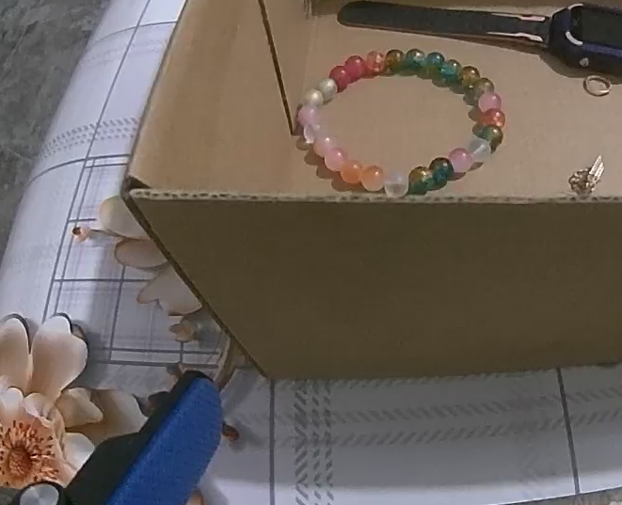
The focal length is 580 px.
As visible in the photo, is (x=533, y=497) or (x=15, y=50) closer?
(x=533, y=497)

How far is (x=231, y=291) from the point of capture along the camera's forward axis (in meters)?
0.136

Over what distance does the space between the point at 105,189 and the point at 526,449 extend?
20.5 centimetres

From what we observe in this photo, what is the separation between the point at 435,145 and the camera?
0.777 feet

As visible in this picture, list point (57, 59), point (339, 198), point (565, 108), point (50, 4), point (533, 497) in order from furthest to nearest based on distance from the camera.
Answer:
point (50, 4), point (57, 59), point (565, 108), point (533, 497), point (339, 198)

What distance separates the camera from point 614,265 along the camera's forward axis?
0.109 metres

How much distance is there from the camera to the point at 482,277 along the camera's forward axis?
11.8 centimetres

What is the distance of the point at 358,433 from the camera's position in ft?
0.613

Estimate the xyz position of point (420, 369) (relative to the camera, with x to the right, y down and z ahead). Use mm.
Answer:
(34, 37, 179)

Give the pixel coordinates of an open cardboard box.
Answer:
(542,284)

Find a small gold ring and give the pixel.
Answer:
[597,86]

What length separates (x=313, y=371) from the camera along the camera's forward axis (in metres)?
0.188

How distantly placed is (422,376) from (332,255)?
0.289 feet

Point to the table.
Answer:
(427, 455)

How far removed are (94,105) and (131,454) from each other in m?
0.241

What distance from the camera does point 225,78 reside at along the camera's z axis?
6.13 inches

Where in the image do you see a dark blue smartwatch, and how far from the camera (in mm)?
(587,36), 238 mm

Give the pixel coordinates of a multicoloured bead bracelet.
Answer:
(399, 124)

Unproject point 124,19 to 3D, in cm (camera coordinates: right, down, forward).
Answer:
(-12.0, -13.8, 32.3)

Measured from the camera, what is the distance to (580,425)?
0.568 ft

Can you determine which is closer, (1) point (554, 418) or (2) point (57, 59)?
(1) point (554, 418)

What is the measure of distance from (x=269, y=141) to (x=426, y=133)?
7.4cm
